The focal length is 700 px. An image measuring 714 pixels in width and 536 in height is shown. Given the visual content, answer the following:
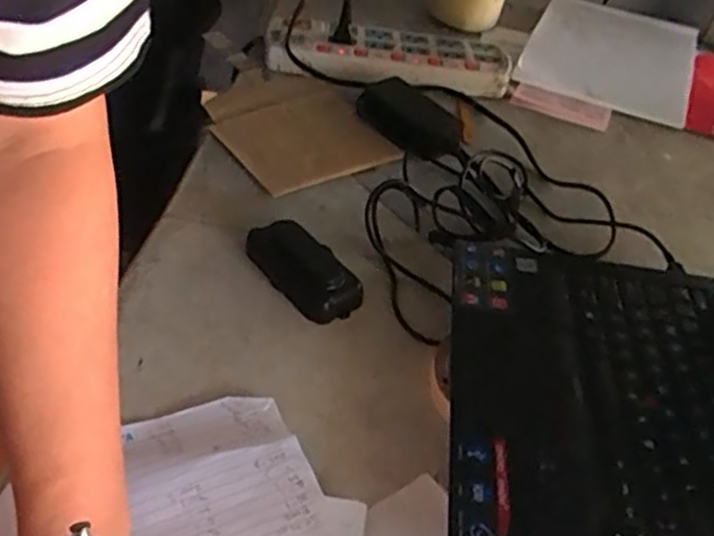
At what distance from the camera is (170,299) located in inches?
20.52

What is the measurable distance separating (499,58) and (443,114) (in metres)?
0.142

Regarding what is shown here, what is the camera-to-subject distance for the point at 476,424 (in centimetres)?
42.2

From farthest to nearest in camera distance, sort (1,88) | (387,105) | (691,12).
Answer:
(691,12)
(387,105)
(1,88)

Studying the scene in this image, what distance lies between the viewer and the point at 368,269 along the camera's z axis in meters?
0.566

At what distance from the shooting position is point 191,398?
17.72 inches

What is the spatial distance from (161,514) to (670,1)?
41.38 inches

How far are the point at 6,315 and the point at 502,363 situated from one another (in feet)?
0.983

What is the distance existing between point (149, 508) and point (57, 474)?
84 mm

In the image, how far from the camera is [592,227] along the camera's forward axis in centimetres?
63.1

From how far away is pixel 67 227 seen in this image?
12.74 inches

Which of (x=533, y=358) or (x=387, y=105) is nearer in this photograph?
(x=533, y=358)

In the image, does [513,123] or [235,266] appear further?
[513,123]

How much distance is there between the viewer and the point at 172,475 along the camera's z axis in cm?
39.6

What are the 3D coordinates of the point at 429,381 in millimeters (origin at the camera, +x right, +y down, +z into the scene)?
(49, 78, 482)

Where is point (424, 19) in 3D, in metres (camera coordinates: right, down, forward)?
(0.088, -0.328, 0.930)

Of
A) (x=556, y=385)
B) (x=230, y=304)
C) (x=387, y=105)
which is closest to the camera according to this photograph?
(x=556, y=385)

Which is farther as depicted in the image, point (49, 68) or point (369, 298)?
point (369, 298)

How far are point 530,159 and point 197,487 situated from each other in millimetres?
468

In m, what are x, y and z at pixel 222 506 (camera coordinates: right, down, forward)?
(-0.075, 0.133, 0.387)

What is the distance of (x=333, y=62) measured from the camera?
0.755 m

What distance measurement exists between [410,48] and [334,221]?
279mm

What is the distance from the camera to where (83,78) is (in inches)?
12.01
